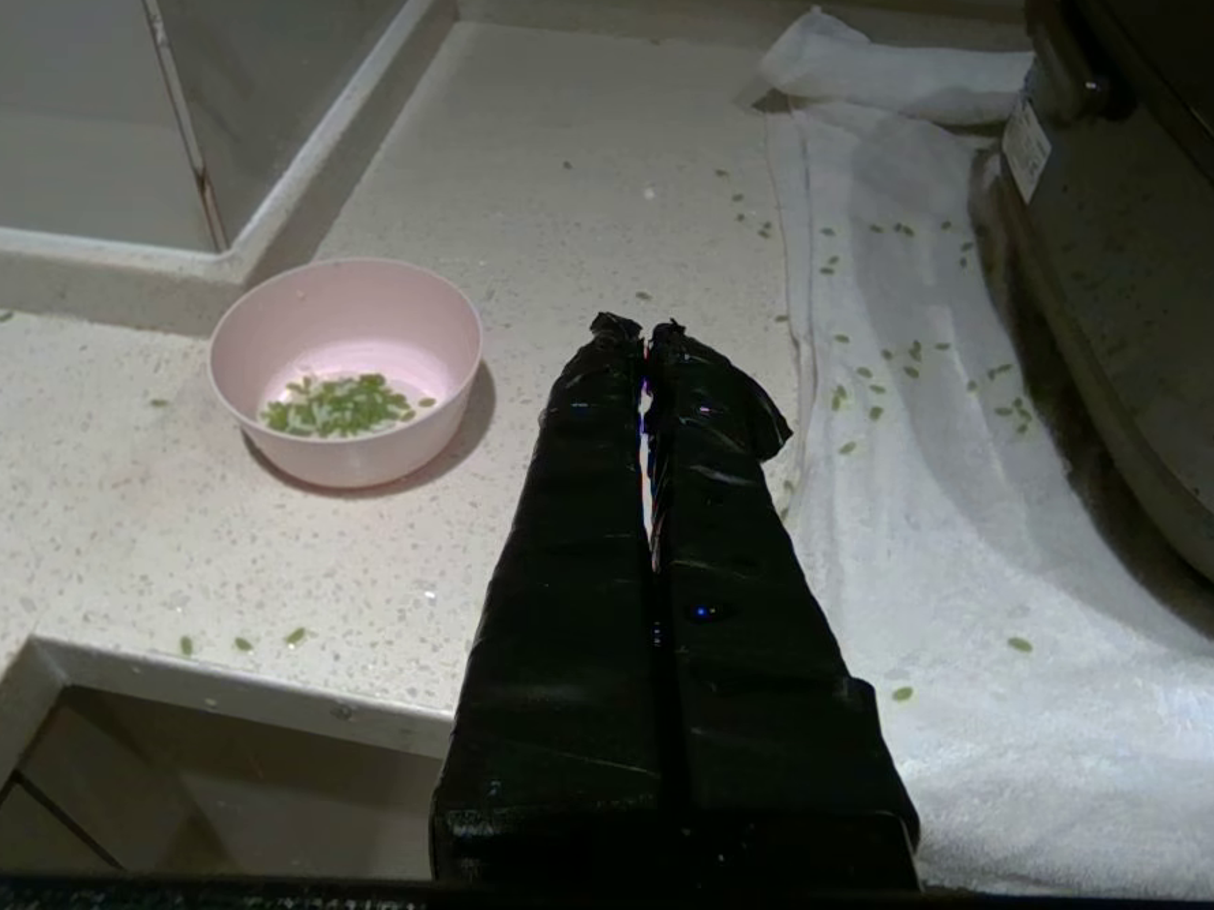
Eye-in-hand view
Q: For this photo, is the small pink bowl at (363, 314) or the white towel at (1157, 748) closer to the camera?
A: The white towel
Q: How wide do my fingers need to spread to hold the small pink bowl at (363, 314)? Give it in cm.
A: Approximately 11.9 cm
